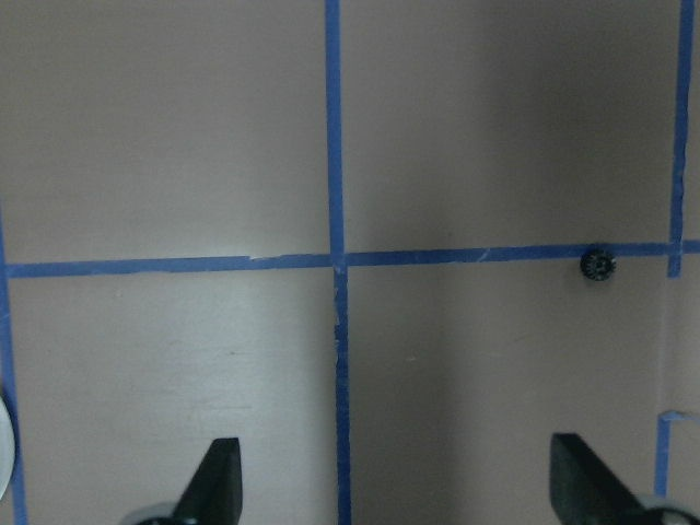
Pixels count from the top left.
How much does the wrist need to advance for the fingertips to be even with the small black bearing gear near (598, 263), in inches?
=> 8 in
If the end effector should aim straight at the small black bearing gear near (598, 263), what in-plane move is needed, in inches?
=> 6 in to the right, then 1 in up
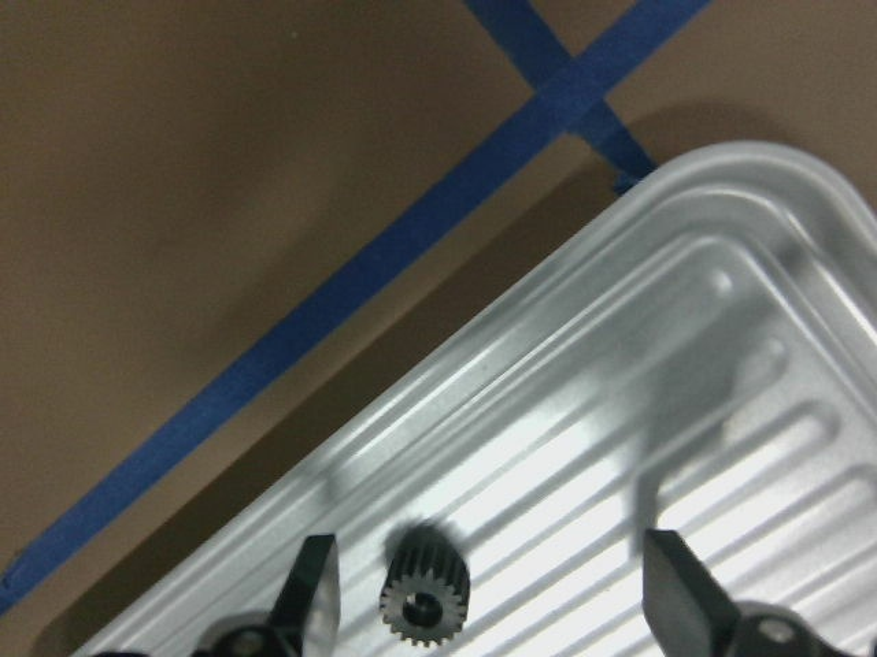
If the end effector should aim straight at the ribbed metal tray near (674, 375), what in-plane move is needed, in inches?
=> 2 in to the right, then 2 in up
